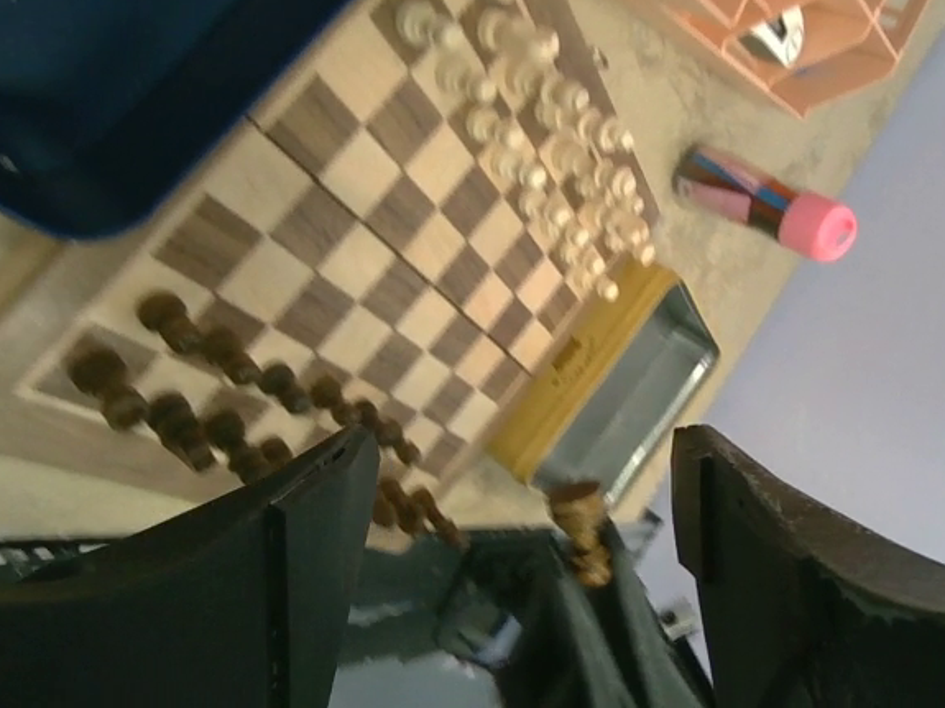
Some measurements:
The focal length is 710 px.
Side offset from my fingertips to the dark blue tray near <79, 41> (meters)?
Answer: 0.146 m left
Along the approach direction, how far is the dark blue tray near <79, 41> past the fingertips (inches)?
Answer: 5.1 in
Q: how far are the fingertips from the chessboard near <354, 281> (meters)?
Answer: 0.196 m
